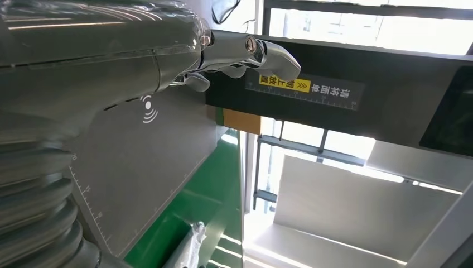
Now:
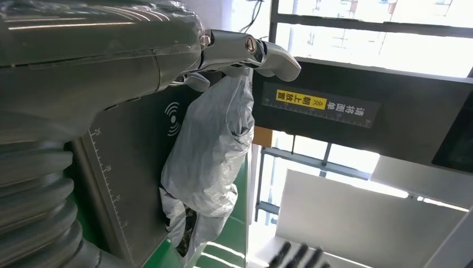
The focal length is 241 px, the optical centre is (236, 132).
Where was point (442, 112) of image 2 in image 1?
[429, 92]
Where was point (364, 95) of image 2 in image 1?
[349, 76]
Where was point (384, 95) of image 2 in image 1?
[370, 75]
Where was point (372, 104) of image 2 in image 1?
[357, 85]
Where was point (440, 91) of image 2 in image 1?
[427, 70]
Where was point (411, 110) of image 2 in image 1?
[398, 91]
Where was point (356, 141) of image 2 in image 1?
[342, 124]
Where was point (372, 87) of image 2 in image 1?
[358, 67]
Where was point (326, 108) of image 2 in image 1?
[310, 90]
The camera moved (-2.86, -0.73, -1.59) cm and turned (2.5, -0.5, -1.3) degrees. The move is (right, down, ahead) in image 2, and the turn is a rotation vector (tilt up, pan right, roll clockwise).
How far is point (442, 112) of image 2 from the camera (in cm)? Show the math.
In image 1: (429, 92)
Lens distortion: small
Without the rotation = (429, 92) rotated by (-2.5, 0.5, 1.3) degrees = (432, 107)
Parallax in x = 432 - 442 = -10 px
Pixels from centre = 432 - 236 = 196 px
Depth = (focal length * move right - pixels from centre * move ahead) / parallax = (241 * (-2.86) - 196 * (-1.59)) / (-10) = (-689.26 - (-311.64)) / (-10) = -377.62 / (-10) = 37.8 cm
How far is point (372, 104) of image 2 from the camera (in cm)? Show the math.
In image 1: (357, 85)
Lens distortion: small
Without the rotation = (357, 85) rotated by (-2.5, 0.5, 1.3) degrees = (360, 98)
Parallax in x = 360 - 372 = -12 px
Pixels from centre = 360 - 236 = 124 px
Depth = (focal length * move right - pixels from centre * move ahead) / parallax = (241 * (-2.86) - 124 * (-1.59)) / (-12) = (-689.26 - (-197.16)) / (-12) = -492.1 / (-12) = 41.0 cm
